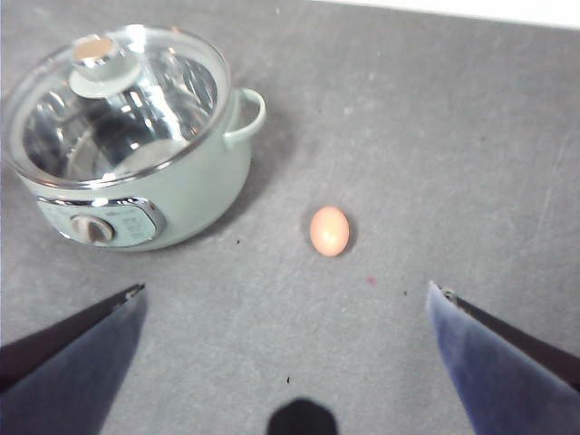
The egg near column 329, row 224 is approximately 42 mm in width.
